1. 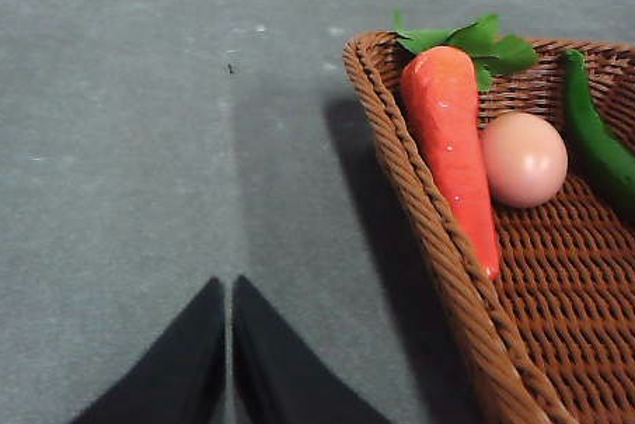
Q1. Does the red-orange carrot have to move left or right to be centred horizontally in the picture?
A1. left

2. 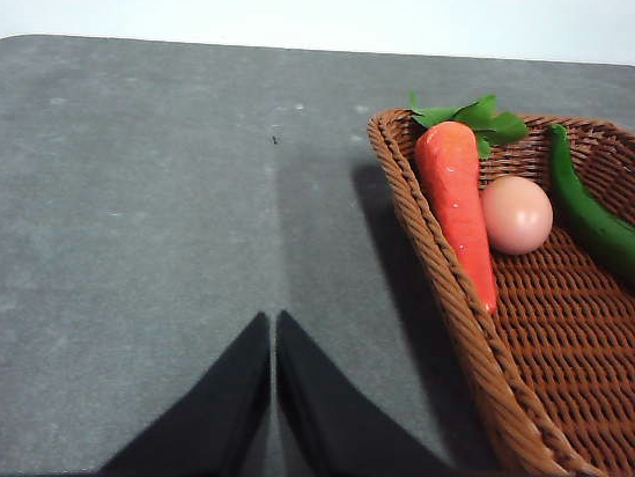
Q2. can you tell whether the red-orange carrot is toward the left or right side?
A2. right

